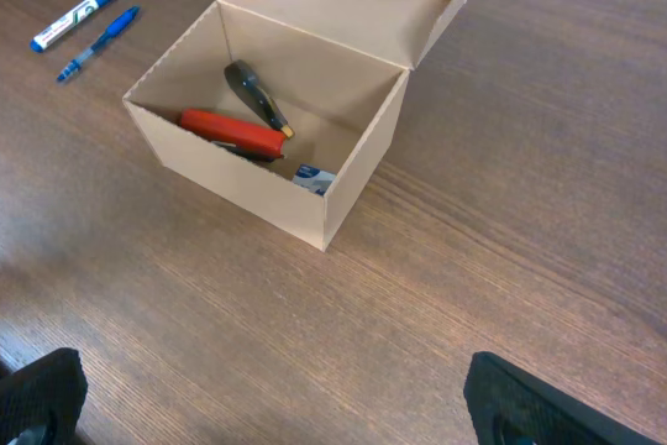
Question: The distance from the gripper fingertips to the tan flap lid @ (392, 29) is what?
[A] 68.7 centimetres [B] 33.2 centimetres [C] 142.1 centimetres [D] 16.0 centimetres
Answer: [B]

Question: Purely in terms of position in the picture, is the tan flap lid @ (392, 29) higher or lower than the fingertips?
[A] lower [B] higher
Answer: [B]

